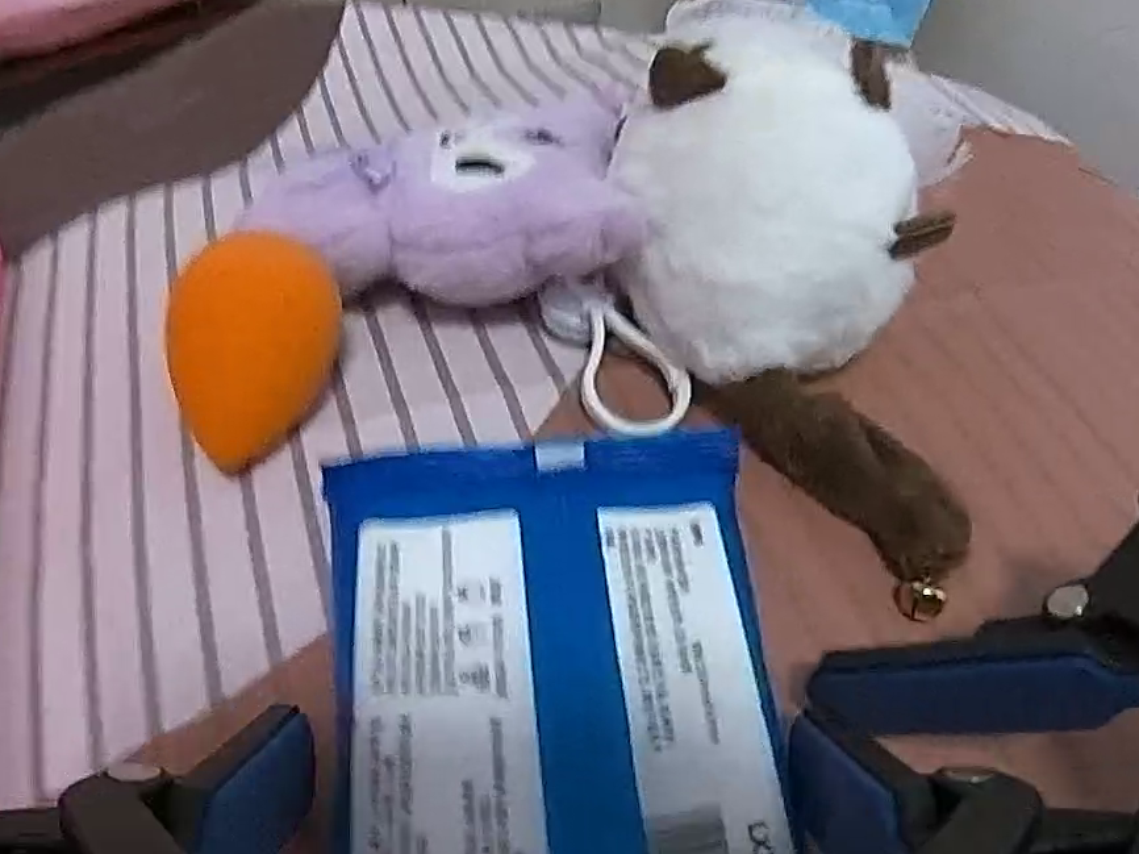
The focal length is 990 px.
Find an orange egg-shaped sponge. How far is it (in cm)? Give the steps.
Position in the image: (257, 301)
Opposite edges: (253, 232), (253, 461)
Size in pixels = 461 - 232 = 229 px
Actual size ~ 5.0 cm
Depth = focal length * actual size / size in pixels = 990 * 5.0 / 229 = 21.6 cm
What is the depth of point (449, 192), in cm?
22.0
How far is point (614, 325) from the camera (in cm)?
22.5
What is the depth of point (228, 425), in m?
0.200
